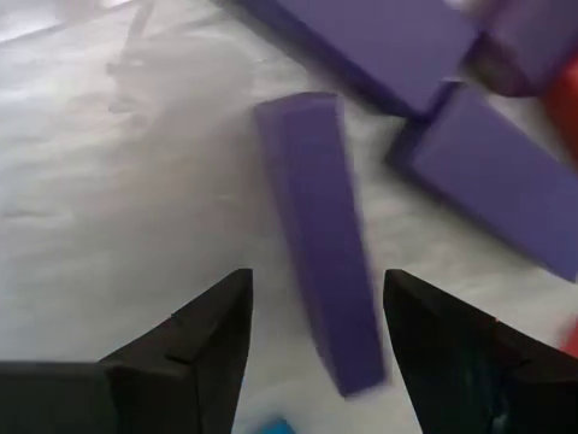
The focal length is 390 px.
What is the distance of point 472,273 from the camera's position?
0.444ft

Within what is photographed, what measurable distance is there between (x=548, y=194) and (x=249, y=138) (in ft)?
0.28

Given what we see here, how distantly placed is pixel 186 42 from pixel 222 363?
0.07 metres

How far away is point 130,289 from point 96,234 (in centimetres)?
1.8

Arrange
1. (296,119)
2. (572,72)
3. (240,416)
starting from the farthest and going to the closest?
(240,416), (572,72), (296,119)

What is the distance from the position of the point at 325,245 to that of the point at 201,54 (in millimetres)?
54

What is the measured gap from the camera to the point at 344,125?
10.8 centimetres

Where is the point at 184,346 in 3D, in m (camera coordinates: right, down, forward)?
(-0.017, 0.022, 0.064)

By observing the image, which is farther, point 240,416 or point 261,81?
point 240,416

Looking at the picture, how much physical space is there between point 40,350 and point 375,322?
0.297ft

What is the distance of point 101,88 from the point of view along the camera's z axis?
8.9cm

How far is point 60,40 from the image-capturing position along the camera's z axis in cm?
8.4

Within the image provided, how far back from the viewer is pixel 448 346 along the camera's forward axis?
0.07 metres

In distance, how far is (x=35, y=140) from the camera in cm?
8.8

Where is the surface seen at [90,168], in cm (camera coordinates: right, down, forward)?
(-4.9, -1.2, 9.3)

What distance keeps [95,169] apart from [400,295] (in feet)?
0.26

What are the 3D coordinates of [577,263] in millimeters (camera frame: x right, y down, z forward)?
(89, 14, 124)

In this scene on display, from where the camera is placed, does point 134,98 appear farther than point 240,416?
No

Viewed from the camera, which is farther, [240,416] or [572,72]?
[240,416]

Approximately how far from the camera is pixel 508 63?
0.10 meters

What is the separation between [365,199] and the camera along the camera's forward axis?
0.381 feet

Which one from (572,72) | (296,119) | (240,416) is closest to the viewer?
(296,119)

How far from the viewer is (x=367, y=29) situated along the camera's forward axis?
0.09 meters
